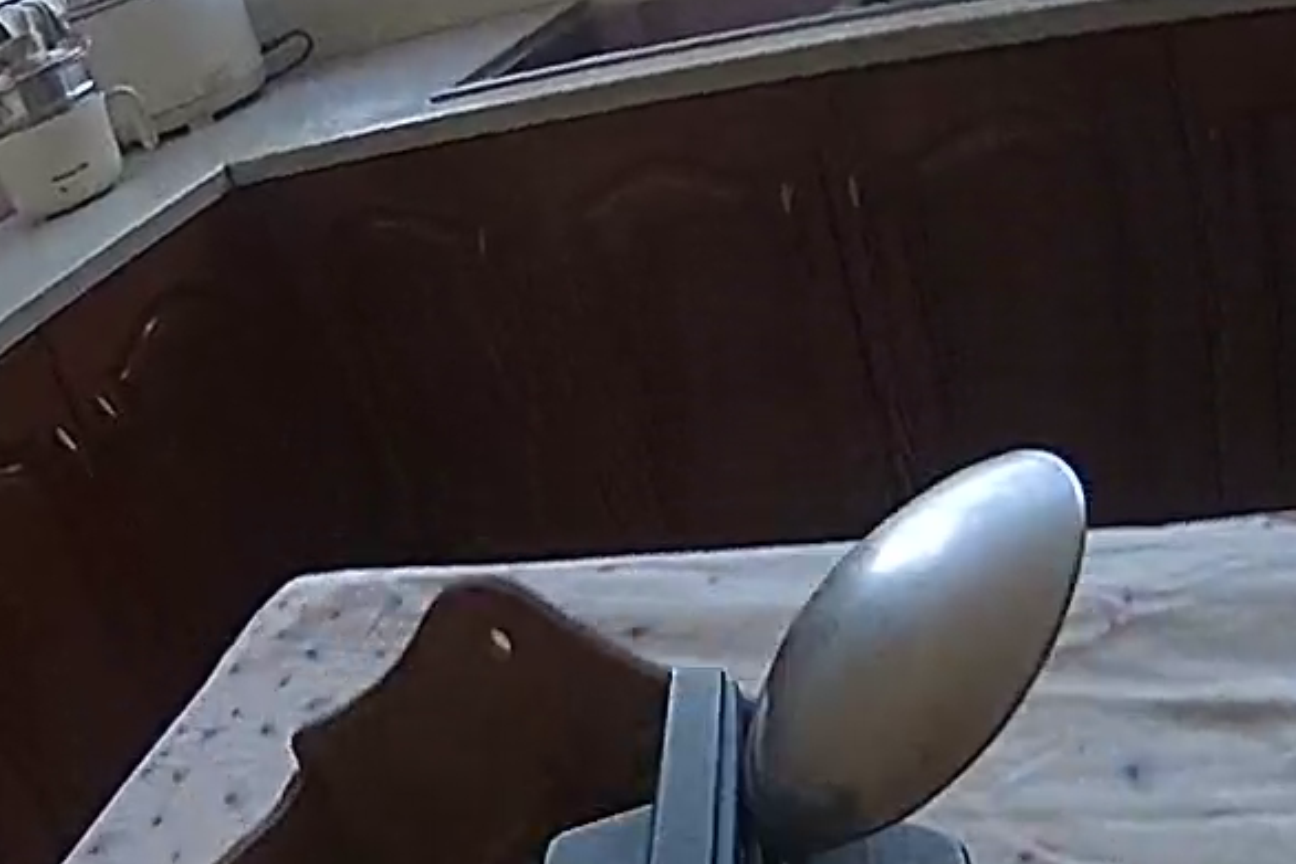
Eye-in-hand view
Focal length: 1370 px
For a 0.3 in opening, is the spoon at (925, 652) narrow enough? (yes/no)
No

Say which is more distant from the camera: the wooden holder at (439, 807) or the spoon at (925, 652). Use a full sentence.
Between the wooden holder at (439, 807) and the spoon at (925, 652), the greater distance from the camera belongs to the wooden holder.

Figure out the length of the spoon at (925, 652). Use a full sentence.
In real life, the spoon at (925, 652) is about 4.0 cm long.

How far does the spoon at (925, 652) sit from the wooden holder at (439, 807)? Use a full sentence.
From the wooden holder at (439, 807) to the spoon at (925, 652) it is 24.5 cm.

